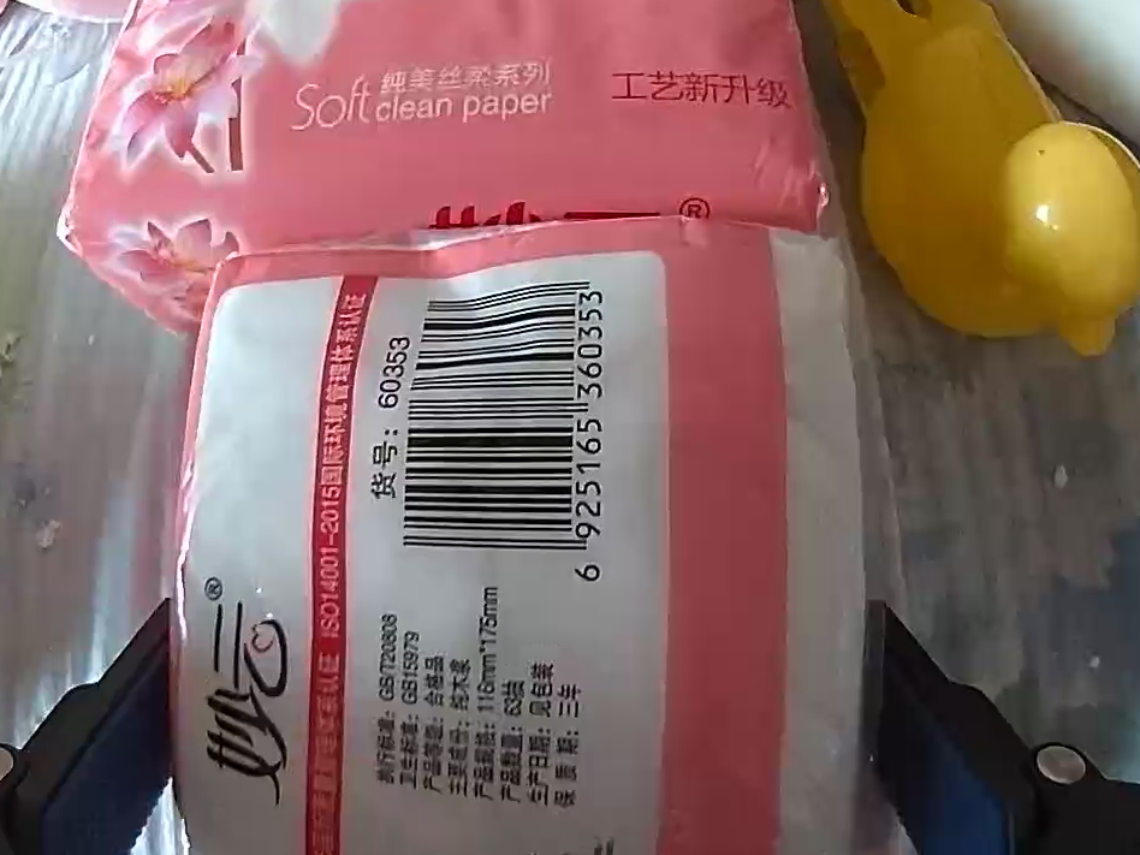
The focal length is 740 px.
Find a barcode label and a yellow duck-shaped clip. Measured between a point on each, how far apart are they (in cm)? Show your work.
Barcode label: at (497, 431), depth ≈ 8.6 cm
Yellow duck-shaped clip: at (938, 98), depth ≈ 10.3 cm
Gap in the image plane ≈ 8.9 cm
Depth gap = 10.3 − 8.6 = 1.7 cm
Straight-line distance = √(gap in the image plane² + depth gap²) = √(8.9² + 1.7²) = 9.1 cm
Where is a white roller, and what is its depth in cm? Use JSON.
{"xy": [1070, 1], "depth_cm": 11.6}
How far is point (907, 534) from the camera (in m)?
0.124
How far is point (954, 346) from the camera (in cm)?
13.3
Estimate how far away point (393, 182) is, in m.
0.101
